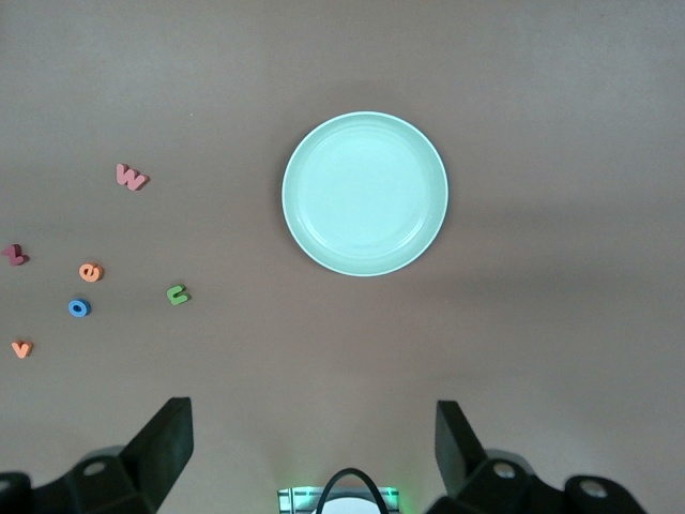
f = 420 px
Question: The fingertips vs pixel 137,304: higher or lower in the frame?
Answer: Lower.

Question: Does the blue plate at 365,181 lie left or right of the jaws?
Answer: Right.

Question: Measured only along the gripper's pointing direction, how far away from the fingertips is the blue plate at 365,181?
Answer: 363mm.

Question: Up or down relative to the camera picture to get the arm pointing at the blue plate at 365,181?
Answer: Up.

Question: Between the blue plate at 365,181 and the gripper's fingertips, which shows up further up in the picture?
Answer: The blue plate at 365,181.

